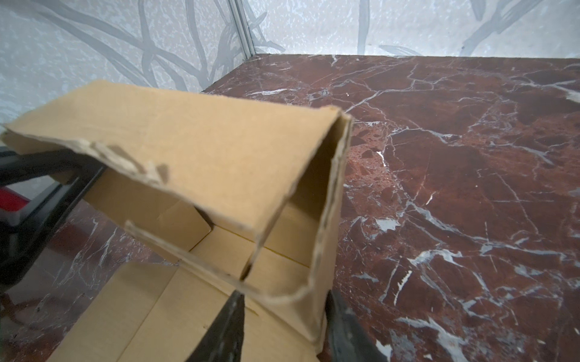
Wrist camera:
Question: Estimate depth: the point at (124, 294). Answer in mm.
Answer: ~217 mm

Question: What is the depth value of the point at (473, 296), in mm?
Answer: ~157 mm

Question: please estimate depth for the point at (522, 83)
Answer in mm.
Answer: ~288 mm

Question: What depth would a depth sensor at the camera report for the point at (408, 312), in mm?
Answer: ~159 mm

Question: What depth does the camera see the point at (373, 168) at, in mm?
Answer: ~257 mm

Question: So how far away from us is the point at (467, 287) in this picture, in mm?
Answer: ~161 mm

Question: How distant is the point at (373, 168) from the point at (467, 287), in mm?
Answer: ~138 mm

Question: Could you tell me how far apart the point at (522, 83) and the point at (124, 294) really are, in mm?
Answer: ~566 mm

